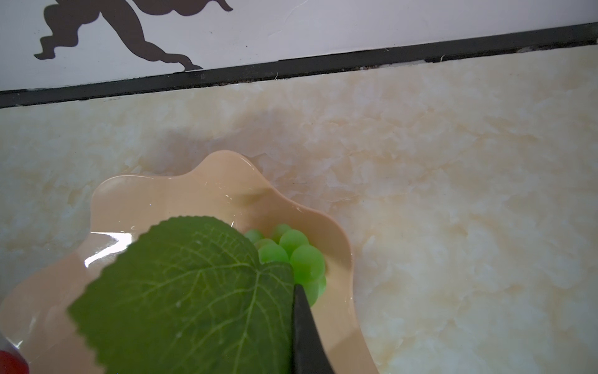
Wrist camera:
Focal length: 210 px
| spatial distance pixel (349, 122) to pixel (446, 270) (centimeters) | 16.5 |
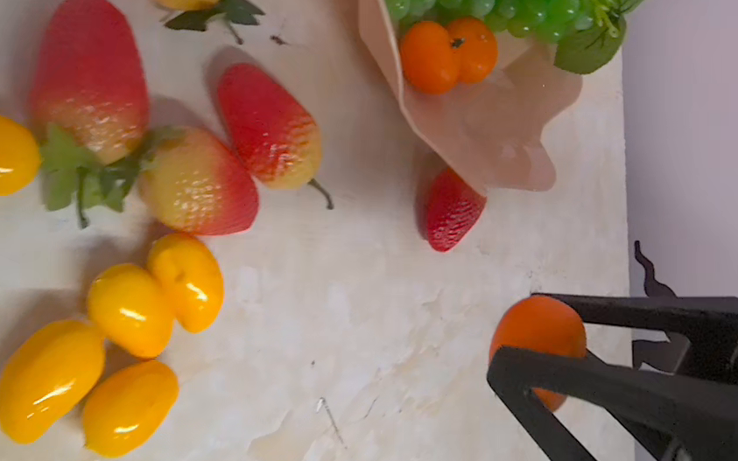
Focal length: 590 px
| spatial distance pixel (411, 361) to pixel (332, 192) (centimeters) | 12.0 |
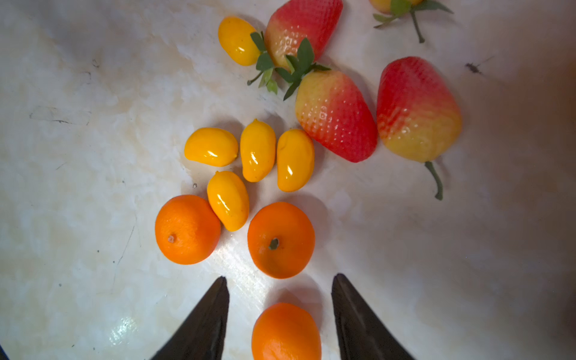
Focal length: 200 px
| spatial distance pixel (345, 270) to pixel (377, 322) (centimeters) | 7.1 |
